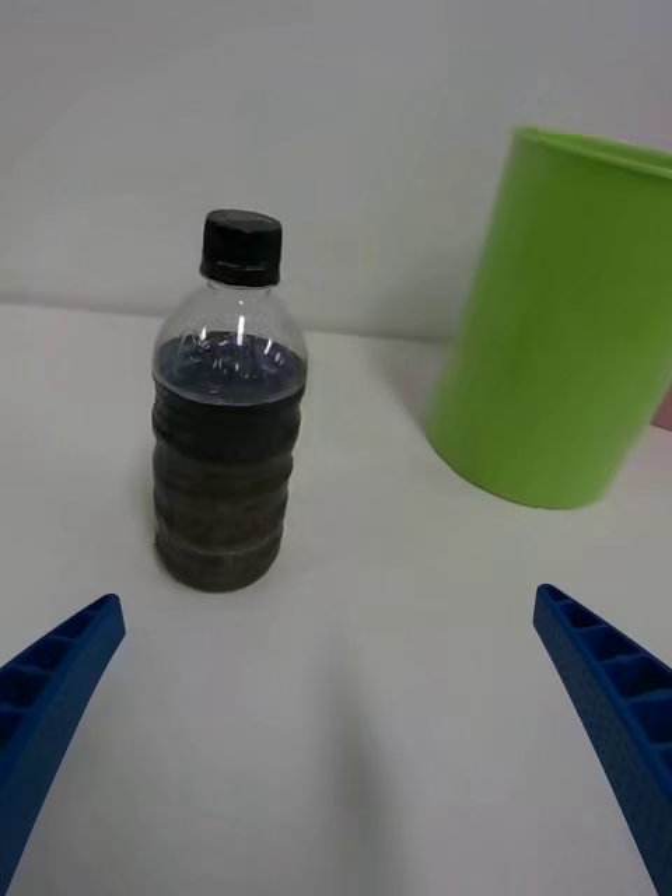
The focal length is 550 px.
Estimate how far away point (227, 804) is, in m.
0.208
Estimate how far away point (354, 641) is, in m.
0.281
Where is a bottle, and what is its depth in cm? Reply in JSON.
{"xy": [223, 419], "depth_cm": 23.0}
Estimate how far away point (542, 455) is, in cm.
38.3
